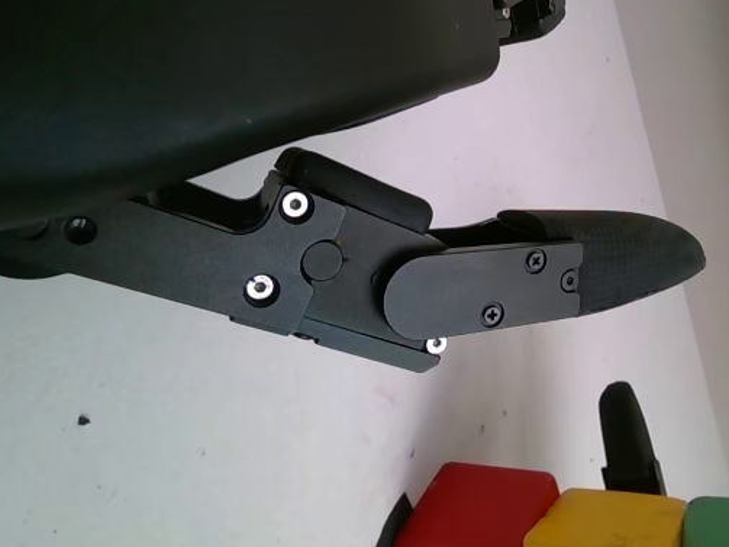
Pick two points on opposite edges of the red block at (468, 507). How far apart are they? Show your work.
Actual span ≈ 4.8 cm
Edges: (416, 507), (550, 507)
Span in the image = 550 - 416 = 134 px
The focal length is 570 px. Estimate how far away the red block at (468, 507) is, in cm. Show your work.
Depth = focal length × actual span / span in the image = 570 × 4.8 / 134 = 20.4 cm
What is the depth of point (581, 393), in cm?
33.7
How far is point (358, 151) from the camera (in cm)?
20.2
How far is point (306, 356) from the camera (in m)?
0.172
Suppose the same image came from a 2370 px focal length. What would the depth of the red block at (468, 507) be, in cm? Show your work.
Depth = focal length × actual span / span in the image = 2370 × 4.8 / 134 = 84.9 cm
